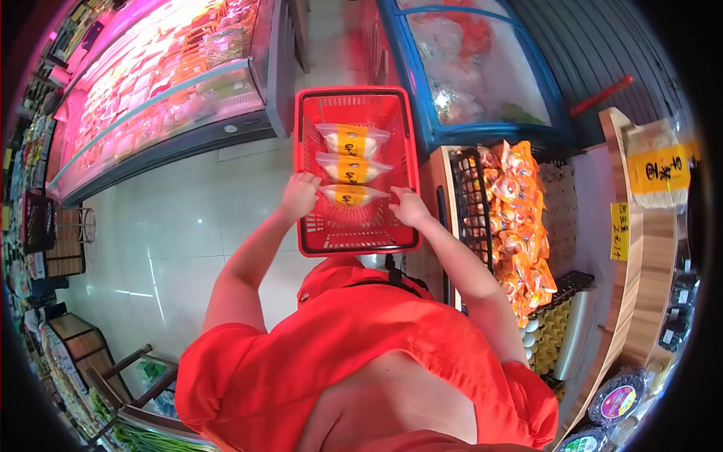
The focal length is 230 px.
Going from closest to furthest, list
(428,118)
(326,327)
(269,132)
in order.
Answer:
(326,327) → (428,118) → (269,132)

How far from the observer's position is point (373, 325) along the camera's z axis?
0.213m

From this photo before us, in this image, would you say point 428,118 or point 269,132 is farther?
point 269,132

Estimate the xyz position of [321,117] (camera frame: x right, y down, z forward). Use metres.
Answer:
(-0.102, -0.327, 0.684)

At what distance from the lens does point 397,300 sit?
9.94 inches

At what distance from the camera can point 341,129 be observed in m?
0.597

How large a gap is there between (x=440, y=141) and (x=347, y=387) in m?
0.610

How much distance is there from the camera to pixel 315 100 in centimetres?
60.7

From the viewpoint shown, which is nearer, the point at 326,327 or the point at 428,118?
the point at 326,327

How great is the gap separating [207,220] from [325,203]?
841mm

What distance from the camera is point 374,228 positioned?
805 mm

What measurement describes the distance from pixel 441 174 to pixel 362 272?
0.960 feet

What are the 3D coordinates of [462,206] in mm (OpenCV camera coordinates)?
(249, -29, 490)

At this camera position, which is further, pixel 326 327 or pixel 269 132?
pixel 269 132

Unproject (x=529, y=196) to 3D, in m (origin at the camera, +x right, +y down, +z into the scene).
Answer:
(0.340, -0.045, 0.353)

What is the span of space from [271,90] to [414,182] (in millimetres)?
510

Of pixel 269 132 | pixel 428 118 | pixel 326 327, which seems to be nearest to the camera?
pixel 326 327

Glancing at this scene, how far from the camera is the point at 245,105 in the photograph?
2.029 ft

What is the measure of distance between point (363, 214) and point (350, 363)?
0.650 m

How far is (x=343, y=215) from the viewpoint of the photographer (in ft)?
2.644

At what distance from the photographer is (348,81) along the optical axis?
1.221 metres

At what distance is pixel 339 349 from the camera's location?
185mm

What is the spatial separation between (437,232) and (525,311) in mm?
305
